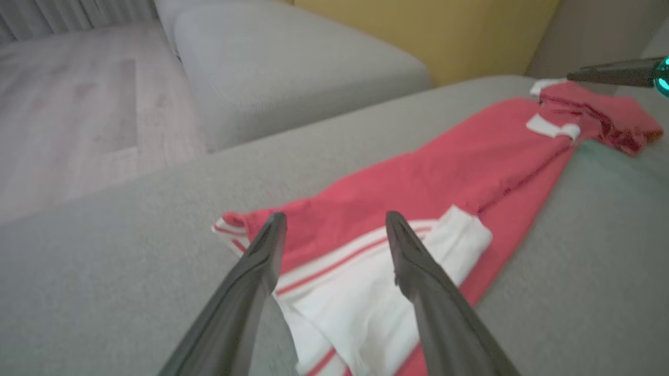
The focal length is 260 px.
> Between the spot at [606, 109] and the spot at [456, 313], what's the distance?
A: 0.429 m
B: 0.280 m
A
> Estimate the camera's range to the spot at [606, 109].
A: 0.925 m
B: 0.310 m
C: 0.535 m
B
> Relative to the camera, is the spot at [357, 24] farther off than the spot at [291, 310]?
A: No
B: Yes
B
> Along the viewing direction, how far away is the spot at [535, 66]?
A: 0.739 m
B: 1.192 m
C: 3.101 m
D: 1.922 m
A
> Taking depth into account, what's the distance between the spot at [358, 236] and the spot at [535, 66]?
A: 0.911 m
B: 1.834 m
A
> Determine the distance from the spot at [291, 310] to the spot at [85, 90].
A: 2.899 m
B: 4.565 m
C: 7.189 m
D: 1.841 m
D
